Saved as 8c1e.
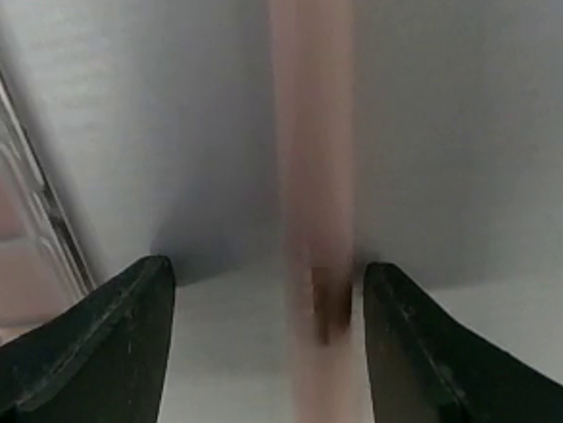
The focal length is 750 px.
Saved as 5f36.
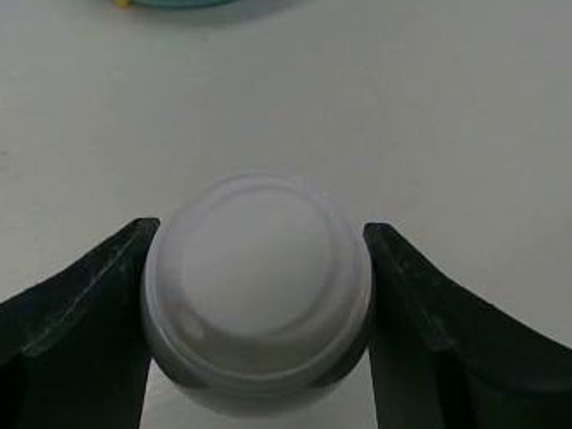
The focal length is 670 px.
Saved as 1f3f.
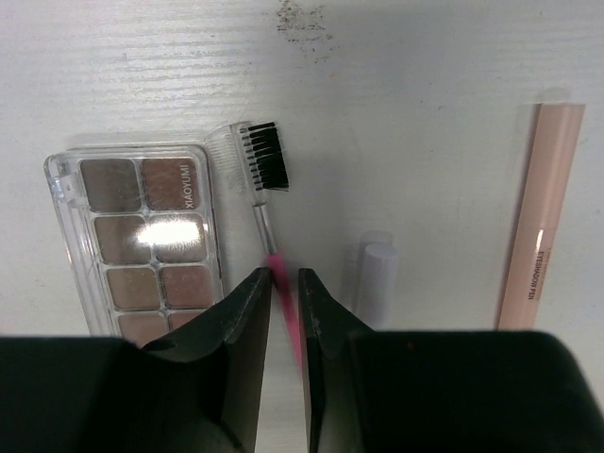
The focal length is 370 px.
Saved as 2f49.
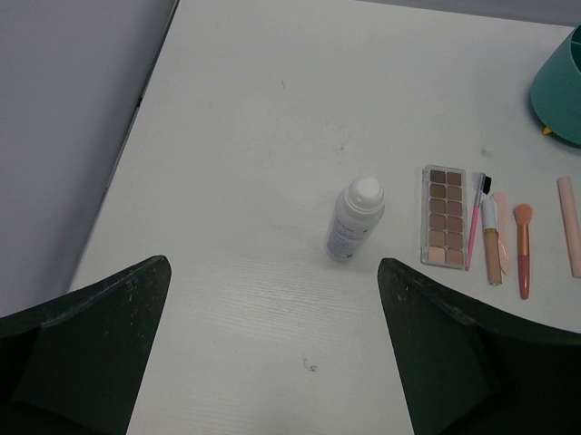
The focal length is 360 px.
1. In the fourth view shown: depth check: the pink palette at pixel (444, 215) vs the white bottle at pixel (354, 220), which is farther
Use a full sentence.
Of the pair the pink palette at pixel (444, 215) and the white bottle at pixel (354, 220), the one farther out is the pink palette.
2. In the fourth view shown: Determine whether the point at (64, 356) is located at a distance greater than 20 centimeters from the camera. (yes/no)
No.
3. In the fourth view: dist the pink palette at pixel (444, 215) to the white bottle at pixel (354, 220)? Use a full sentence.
Taking depth into account, the pink palette at pixel (444, 215) and the white bottle at pixel (354, 220) are 19.7 centimeters apart.
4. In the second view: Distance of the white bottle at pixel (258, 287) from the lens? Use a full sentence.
The depth at the white bottle at pixel (258, 287) is 11.2 centimeters.
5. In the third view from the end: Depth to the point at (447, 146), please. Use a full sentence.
The point at (447, 146) lies at roughly 29.9 centimeters from the camera.
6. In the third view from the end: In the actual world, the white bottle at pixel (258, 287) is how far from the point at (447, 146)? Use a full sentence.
The white bottle at pixel (258, 287) and the point at (447, 146) sit about 20.7 centimeters from each other.
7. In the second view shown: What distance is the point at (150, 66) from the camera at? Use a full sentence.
The point at (150, 66) is at a depth of 29.4 centimeters.
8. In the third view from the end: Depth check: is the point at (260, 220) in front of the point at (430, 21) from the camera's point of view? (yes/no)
Yes.
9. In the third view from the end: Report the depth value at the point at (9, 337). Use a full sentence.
The point at (9, 337) appears at a camera distance of 8.5 centimeters.
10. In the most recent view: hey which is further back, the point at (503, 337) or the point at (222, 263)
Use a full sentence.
Of the point at (503, 337) and the point at (222, 263), the one sitting further away is the point at (222, 263).
